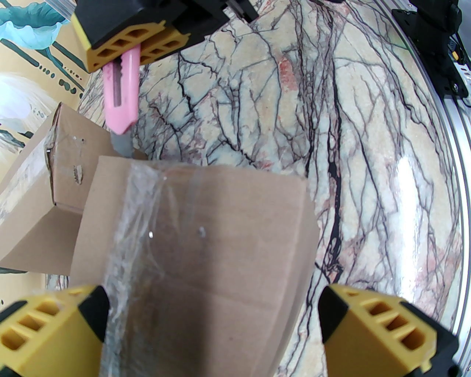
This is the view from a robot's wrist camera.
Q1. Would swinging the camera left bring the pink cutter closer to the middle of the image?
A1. yes

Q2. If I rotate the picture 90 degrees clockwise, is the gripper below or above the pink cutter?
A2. below

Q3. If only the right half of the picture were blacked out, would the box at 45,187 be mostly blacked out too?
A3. no

